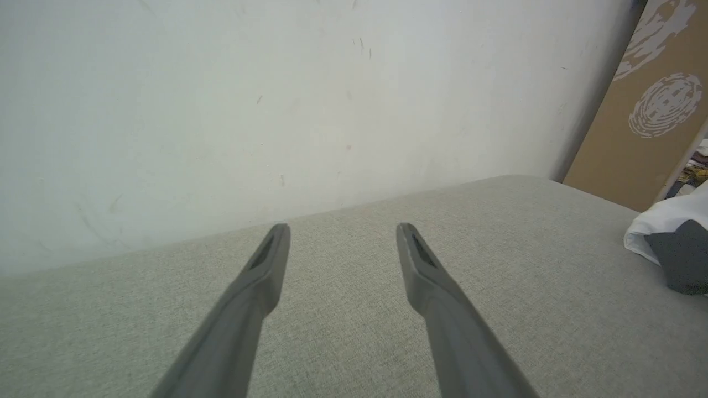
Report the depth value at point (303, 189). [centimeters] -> I'd estimate 48.7 centimeters.
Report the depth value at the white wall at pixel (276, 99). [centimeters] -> I'd estimate 39.6 centimeters.
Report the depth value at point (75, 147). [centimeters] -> I'd estimate 30.0 centimeters.
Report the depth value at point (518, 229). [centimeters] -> I'd estimate 32.0 centimeters.
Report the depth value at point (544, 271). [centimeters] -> I'd estimate 25.0 centimeters.
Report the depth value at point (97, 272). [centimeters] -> I'd estimate 24.3 centimeters.
